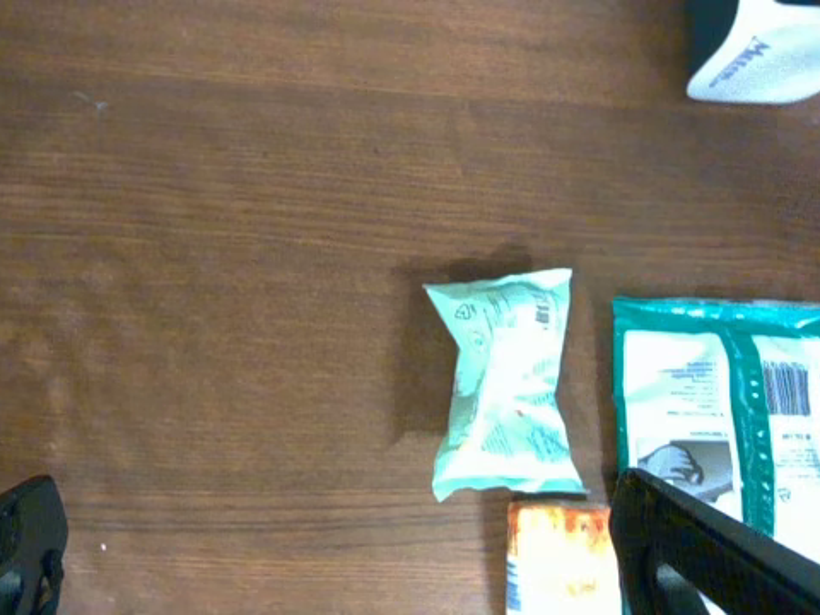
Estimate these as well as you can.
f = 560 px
**Question:** If this photo were flipped left-to-right, would the barcode strip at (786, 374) be to the right or left of the packet at (504, 315)?
**Answer:** Left

**Question:** From the camera's perspective, should a hand pushing the barcode strip sideways toward the gripper start on its right or left side?
**Answer:** Right

